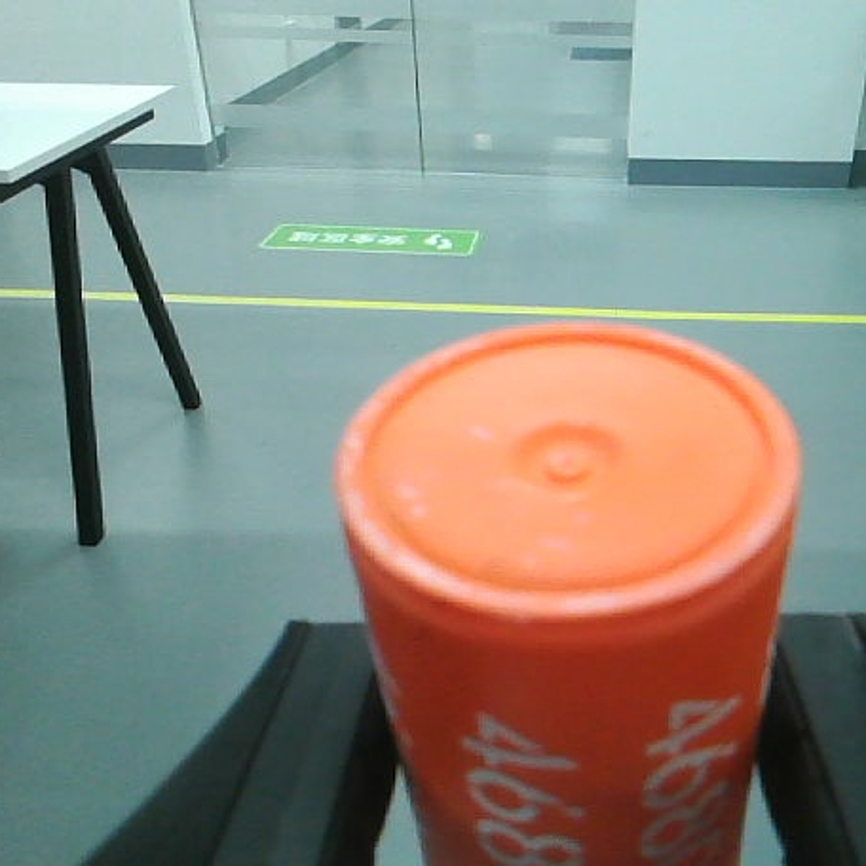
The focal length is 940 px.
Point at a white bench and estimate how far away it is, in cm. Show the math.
Position in the image: (56, 116)
Edge pixels: (59, 84), (104, 516)
Apparent size = sqrt((104 - 59)^2 + (516 - 84)^2) = 434 px
Physical size ≈ 90.5 cm
Distance = focal length * physical size / apparent size = 940 * 90.5 / 434 = 196.0 cm
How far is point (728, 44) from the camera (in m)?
3.769
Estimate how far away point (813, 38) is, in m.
3.748
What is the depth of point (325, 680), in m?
0.096
